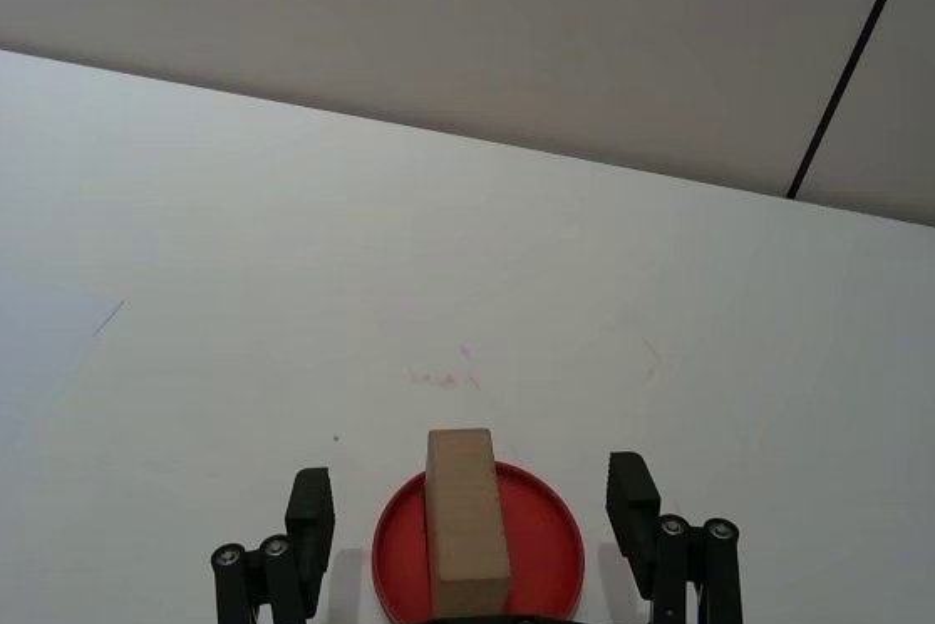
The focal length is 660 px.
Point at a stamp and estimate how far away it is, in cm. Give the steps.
Position in the image: (464, 524)
Opposite edges: (428, 524), (503, 520)
Apparent size = sqrt((503 - 428)**2 + (524 - 520)**2) = 75 px
True size ~ 2.1 cm
Depth = focal length * true size / apparent size = 660 * 2.1 / 75 = 18.5 cm
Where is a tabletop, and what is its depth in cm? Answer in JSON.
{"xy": [171, 244], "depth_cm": 31.5}
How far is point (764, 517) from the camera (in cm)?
24.3
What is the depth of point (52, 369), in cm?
26.0
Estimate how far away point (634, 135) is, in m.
0.386
